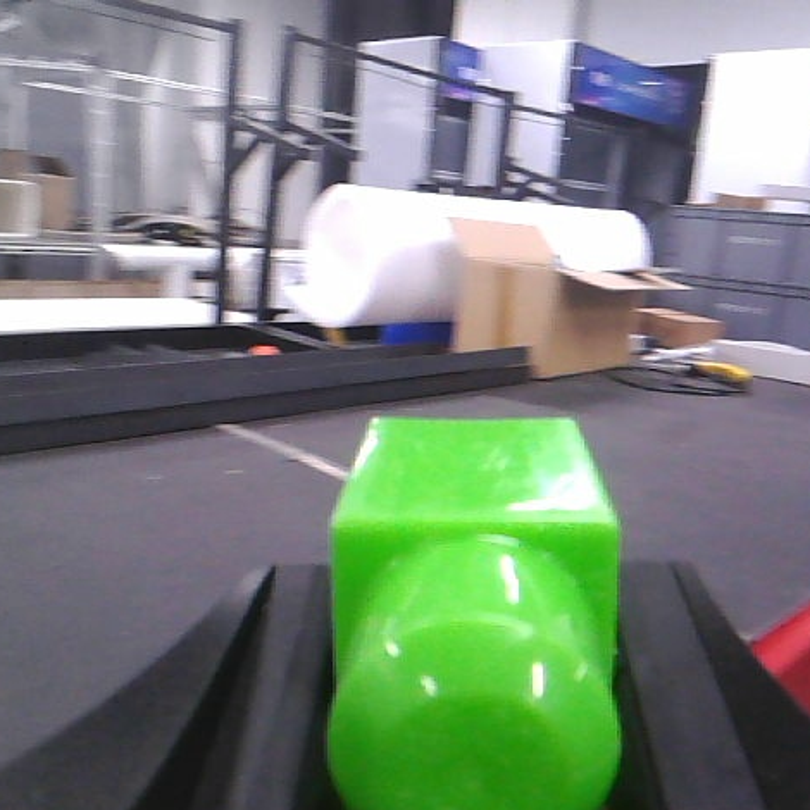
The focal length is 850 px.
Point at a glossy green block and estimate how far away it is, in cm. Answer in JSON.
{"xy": [474, 526], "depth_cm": 9.8}
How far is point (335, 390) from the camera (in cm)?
145.1
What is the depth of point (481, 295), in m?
1.822
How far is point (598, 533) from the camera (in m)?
0.099
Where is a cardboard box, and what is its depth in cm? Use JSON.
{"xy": [574, 319], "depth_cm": 191.6}
